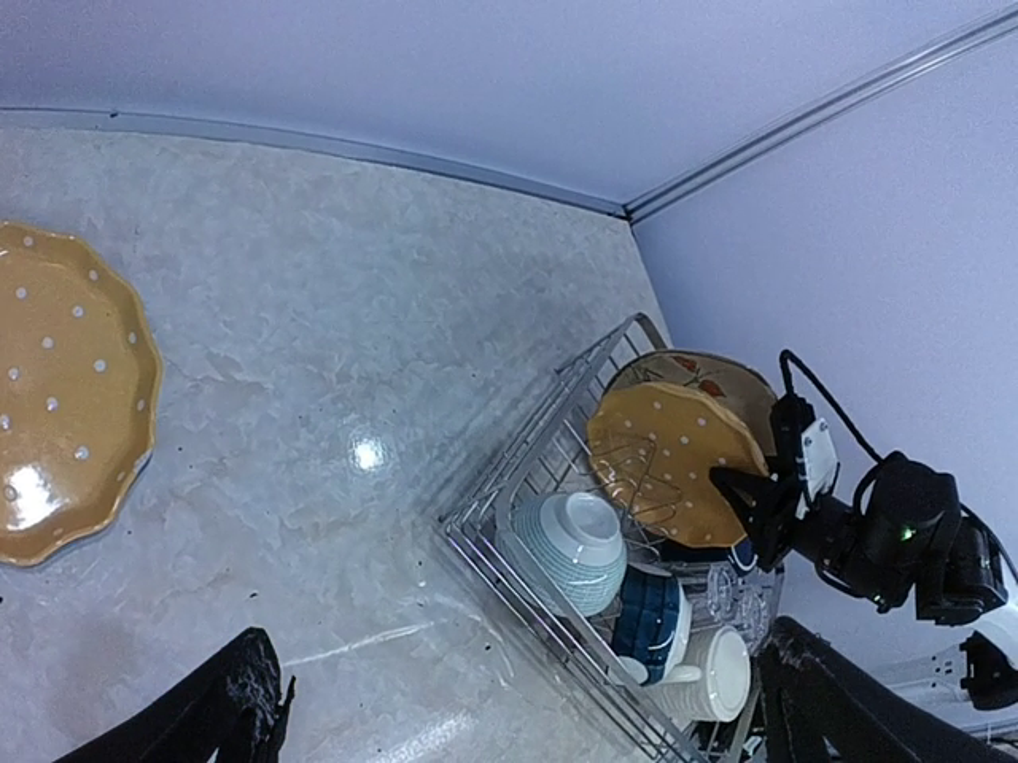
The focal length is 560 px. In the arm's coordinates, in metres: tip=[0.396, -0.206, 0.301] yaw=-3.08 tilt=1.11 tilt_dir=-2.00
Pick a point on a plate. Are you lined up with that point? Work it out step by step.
Plate: at (80, 356)
Where the gripper would land, going straight down: (190, 625)
Error right in the picture: about -0.102 m
Error up in the picture: about 0.139 m
Picture right, in the arm's axes = (cos(yaw), sin(yaw)) = (cos(-3.08), sin(-3.08)) = (-0.998, -0.062)
Picture up, in the arm's axes = (-sin(yaw), cos(yaw)) = (0.062, -0.998)
Move = error right * picture right + error up * picture up = -0.102 * (-0.998, -0.062) + 0.139 * (0.062, -0.998) = (0.110, -0.132) m
Goal = tip + move = (0.396, -0.206) + (0.110, -0.132) = (0.506, -0.338) m
Distance to move = sqrt(0.110^2 + (-0.132)^2) = 0.172 m
Lined up (within 0.02 m)? 0.172 >= 0.02, so no
